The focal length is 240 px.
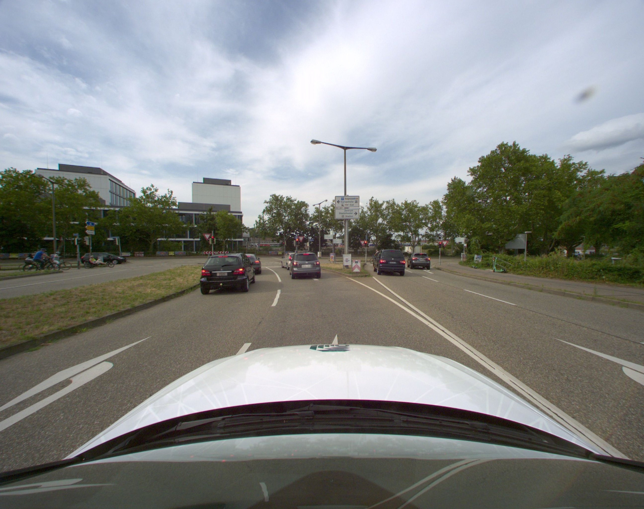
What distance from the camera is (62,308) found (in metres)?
6.20

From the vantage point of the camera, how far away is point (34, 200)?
120 ft

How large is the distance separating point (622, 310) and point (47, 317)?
14476 millimetres

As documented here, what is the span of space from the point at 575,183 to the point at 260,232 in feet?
195

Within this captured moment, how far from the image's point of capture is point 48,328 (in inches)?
189

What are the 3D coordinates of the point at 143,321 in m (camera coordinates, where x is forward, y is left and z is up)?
(5.89, 4.47, -1.65)

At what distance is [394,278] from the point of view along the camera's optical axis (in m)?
14.2

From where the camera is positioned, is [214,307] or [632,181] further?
[632,181]

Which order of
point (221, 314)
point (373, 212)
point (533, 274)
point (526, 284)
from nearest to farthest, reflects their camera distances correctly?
point (221, 314), point (526, 284), point (533, 274), point (373, 212)

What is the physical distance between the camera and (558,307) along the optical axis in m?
6.94

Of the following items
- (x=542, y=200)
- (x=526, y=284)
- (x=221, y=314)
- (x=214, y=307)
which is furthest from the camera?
(x=542, y=200)

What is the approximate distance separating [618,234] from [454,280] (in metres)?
7.06

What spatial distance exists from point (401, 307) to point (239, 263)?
6605mm

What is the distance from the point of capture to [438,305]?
7.09 metres

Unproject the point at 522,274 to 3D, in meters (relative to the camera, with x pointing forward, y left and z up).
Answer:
(16.00, -13.03, -1.41)

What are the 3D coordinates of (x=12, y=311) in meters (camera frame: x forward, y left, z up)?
(5.66, 7.38, -1.34)

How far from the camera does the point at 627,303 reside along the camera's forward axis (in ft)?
23.5

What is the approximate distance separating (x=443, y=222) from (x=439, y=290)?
63900 millimetres

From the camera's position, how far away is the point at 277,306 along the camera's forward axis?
708cm

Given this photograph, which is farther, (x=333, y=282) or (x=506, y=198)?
(x=506, y=198)

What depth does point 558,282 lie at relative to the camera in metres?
11.7

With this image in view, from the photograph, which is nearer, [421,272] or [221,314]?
[221,314]

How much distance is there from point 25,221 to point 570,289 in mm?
57490
